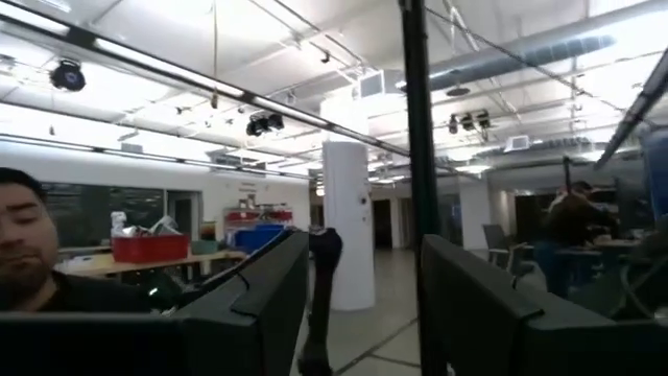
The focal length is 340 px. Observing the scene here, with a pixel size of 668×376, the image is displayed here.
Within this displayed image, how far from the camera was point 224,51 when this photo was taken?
342.9 cm

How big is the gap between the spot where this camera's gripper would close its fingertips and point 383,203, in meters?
4.968

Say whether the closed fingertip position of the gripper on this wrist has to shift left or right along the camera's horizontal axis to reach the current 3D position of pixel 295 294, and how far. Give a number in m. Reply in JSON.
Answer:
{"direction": "left", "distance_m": 0.020}

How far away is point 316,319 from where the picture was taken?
71.7cm

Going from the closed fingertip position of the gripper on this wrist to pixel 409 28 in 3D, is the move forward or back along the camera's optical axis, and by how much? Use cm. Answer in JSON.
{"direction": "forward", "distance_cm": 49.1}

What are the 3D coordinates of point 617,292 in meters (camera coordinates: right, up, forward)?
(0.286, -0.105, 0.338)

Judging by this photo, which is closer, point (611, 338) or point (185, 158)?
point (611, 338)

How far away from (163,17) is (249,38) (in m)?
0.751

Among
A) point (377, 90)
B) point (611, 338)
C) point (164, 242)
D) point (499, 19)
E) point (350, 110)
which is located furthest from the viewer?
point (350, 110)

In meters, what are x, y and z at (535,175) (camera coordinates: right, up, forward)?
(2.942, 0.193, 4.896)

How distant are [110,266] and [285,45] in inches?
97.41

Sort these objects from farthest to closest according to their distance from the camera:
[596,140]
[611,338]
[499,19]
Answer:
1. [596,140]
2. [499,19]
3. [611,338]

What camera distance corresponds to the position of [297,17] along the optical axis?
3.021m

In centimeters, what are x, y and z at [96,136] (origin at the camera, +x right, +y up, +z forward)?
(-346.8, 77.3, 489.3)

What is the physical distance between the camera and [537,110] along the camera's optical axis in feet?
16.646

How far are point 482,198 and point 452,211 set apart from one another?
484 mm

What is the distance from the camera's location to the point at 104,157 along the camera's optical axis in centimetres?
491.6

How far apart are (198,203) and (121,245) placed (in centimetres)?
266.7

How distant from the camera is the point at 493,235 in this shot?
4508mm

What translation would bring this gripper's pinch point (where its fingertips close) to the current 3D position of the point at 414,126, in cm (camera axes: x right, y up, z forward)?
(13.0, 12.7, 48.0)

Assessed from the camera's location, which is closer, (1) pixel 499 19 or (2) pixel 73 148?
(1) pixel 499 19

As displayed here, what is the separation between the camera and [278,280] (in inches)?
2.84

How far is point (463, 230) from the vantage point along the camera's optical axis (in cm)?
486.9

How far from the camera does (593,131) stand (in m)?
4.811

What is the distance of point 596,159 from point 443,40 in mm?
3141

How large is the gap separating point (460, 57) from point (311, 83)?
170.8 cm

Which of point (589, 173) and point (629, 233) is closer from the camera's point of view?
point (629, 233)
